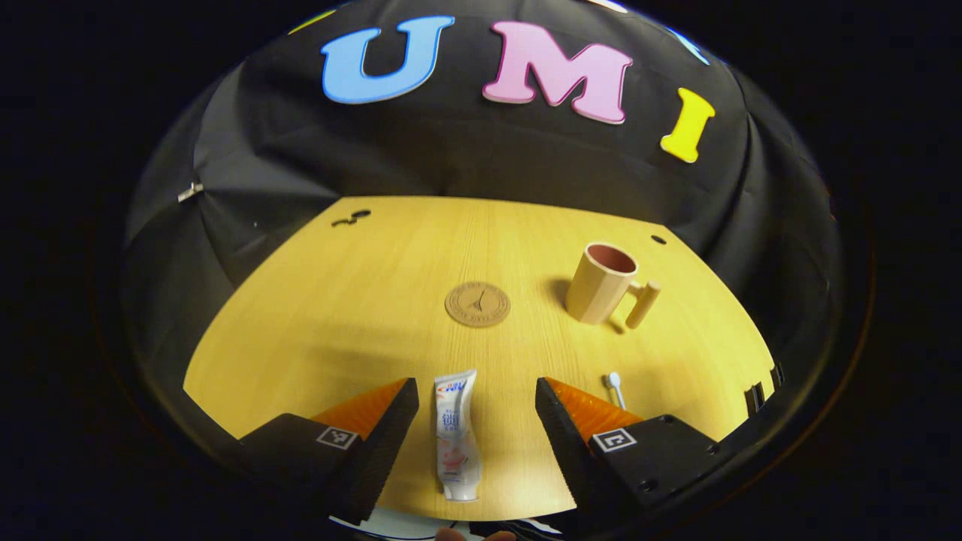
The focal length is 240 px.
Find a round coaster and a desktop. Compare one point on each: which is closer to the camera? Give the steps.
Round coaster: pixel (477, 303), depth ≈ 34.7 cm
Desktop: pixel (338, 315), depth ≈ 29.4 cm
Depths: 29.4 < 34.7
Closer to the camera: desktop
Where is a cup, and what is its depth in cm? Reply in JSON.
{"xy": [604, 283], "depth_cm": 27.1}
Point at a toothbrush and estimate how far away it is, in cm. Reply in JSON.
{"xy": [615, 385], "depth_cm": 22.9}
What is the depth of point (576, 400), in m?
0.107
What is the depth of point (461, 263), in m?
0.425
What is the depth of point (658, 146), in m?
0.426
